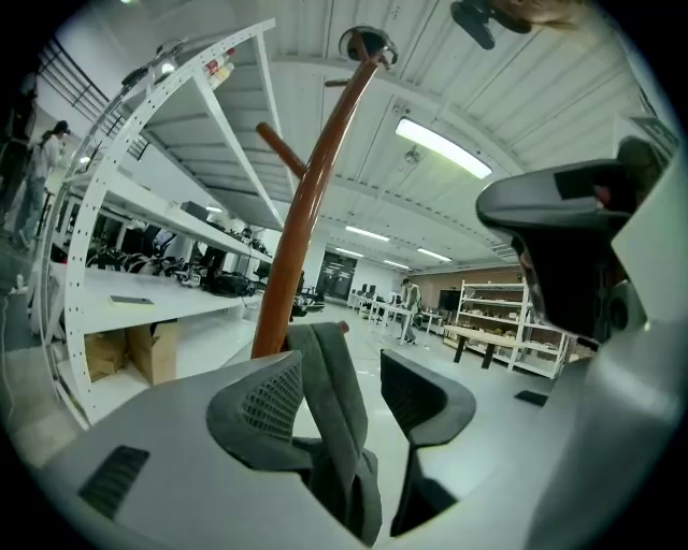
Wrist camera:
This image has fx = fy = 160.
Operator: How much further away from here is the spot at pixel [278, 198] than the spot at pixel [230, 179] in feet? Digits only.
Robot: 3.4
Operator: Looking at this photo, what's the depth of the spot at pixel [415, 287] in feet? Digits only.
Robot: 11.7
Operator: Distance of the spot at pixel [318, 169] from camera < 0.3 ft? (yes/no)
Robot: no
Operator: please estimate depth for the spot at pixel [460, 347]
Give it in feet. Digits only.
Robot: 5.2
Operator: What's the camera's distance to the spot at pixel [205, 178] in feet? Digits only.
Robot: 2.9
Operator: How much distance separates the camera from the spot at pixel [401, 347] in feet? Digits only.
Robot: 10.6
